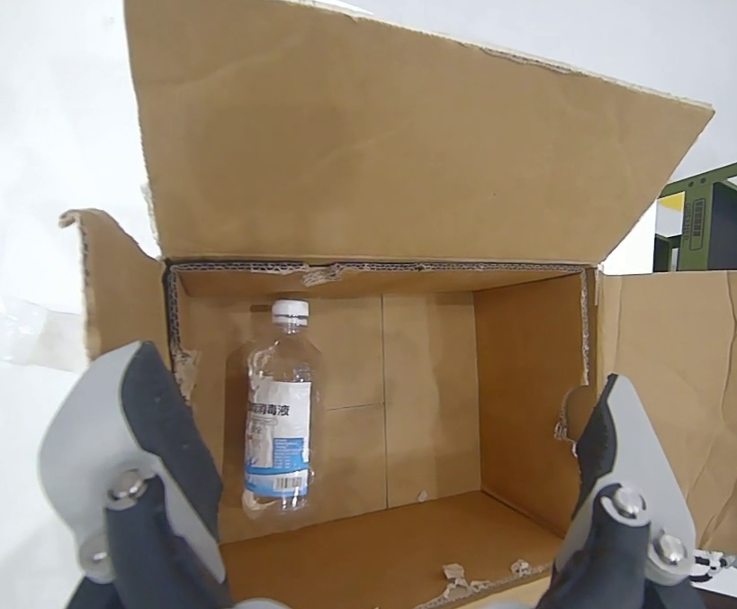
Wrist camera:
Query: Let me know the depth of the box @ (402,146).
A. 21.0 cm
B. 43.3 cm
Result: A
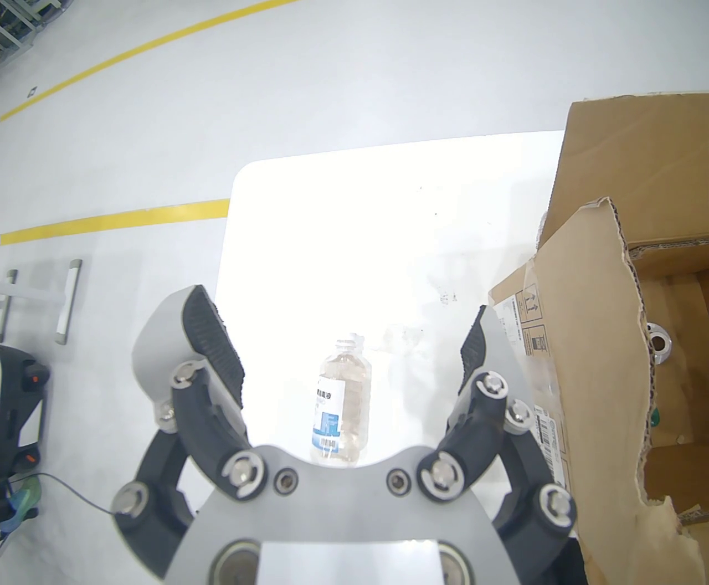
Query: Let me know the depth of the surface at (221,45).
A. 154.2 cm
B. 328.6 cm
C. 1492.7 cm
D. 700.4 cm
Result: A
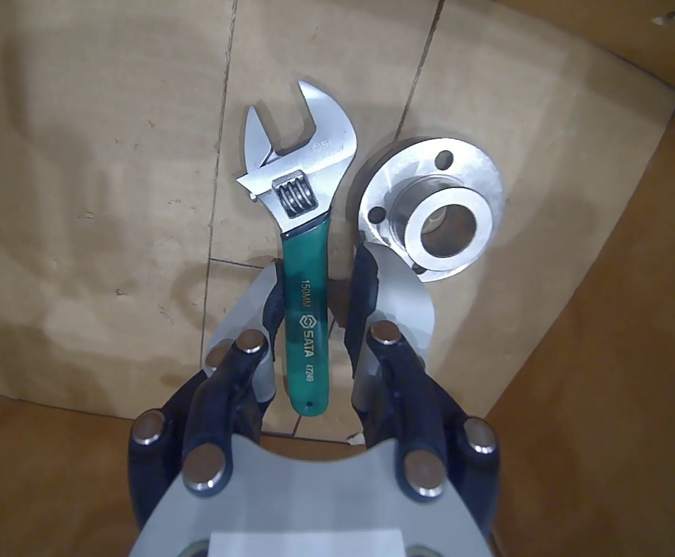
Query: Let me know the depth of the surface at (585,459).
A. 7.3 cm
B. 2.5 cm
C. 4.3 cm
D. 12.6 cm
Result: D
